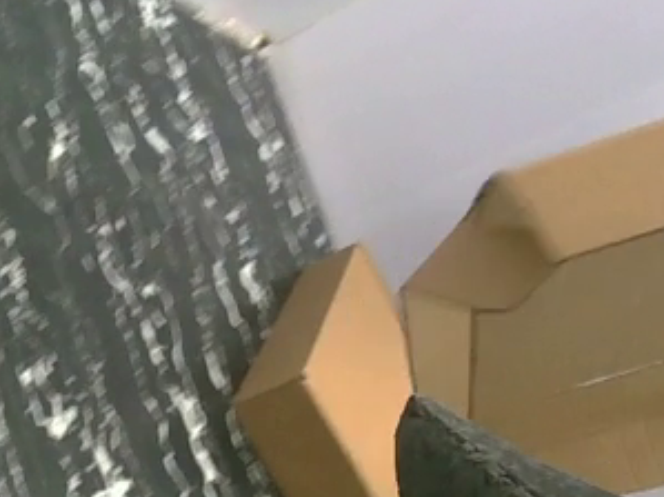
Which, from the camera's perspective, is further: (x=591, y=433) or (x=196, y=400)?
(x=196, y=400)

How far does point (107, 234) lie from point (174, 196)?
0.115m

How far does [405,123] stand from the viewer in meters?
0.999

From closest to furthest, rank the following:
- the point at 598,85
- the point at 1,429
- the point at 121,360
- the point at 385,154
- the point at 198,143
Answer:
the point at 1,429 < the point at 121,360 < the point at 198,143 < the point at 598,85 < the point at 385,154

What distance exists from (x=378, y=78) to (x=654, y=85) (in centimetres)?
27.7

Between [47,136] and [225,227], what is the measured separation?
0.695 feet

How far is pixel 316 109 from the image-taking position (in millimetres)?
1035

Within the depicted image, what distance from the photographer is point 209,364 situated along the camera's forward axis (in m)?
0.596

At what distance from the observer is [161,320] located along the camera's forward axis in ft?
1.846

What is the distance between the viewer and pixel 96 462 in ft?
1.448

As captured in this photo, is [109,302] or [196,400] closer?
[109,302]

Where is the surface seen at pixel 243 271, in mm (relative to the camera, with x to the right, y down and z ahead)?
(-73, 19, 713)

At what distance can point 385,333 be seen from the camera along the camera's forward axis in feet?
2.515

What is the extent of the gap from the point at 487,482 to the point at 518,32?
3.003 ft

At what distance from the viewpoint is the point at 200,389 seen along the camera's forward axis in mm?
573

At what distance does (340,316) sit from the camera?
68.8cm

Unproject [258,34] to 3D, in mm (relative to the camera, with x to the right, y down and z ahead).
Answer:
(-87, -246, 1022)

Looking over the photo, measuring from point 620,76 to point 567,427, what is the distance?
614 mm

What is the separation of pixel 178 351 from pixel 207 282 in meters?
0.091

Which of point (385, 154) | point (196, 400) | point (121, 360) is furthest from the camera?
point (385, 154)

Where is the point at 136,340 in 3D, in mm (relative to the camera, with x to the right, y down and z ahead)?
(-121, 57, 527)

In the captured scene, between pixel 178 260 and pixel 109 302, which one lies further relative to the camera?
pixel 178 260

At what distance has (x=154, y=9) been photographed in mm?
770
